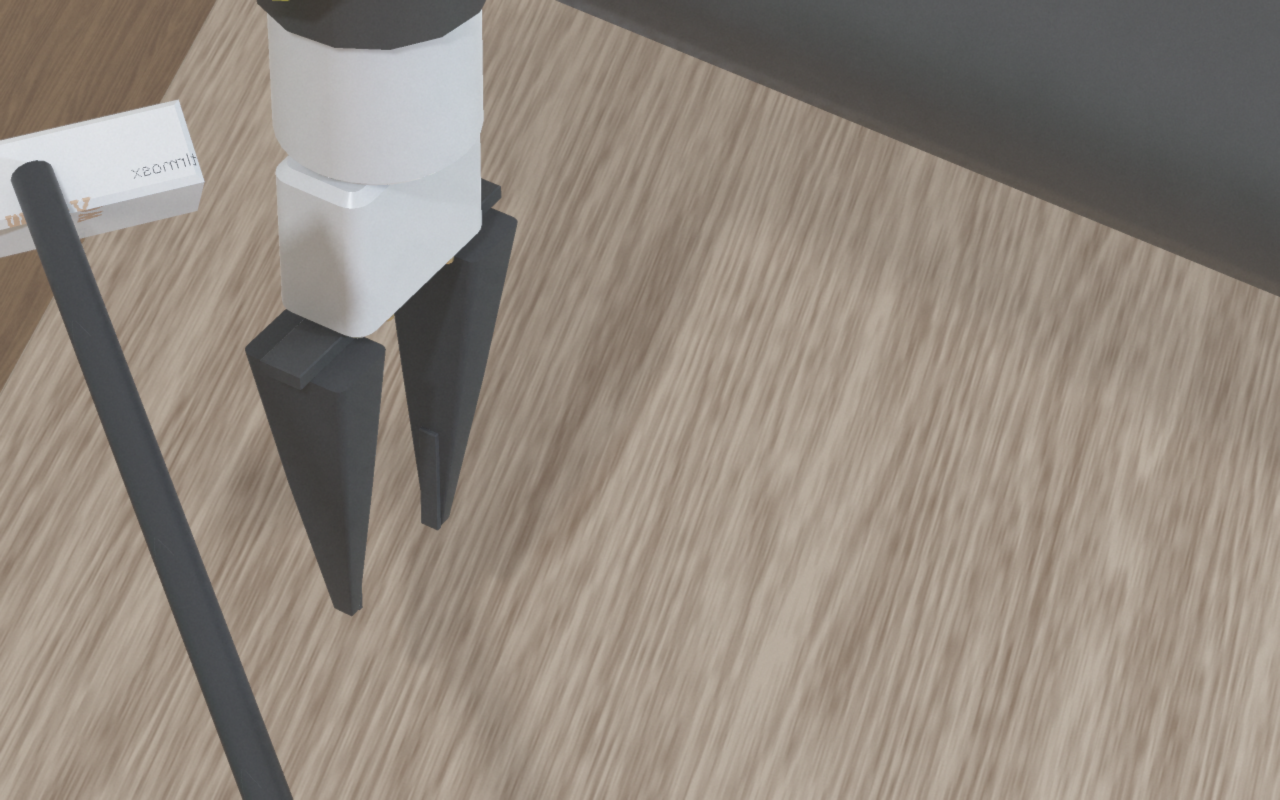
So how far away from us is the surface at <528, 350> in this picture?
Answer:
~6.4 feet
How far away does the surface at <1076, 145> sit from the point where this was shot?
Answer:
~3.9 feet
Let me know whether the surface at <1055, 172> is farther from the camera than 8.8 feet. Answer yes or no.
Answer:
no
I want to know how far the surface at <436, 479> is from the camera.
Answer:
~5.6 feet
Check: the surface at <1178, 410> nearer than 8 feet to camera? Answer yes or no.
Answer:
yes
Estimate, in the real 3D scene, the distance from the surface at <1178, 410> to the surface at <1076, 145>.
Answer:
~2.4 feet
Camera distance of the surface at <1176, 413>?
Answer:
~6.3 feet
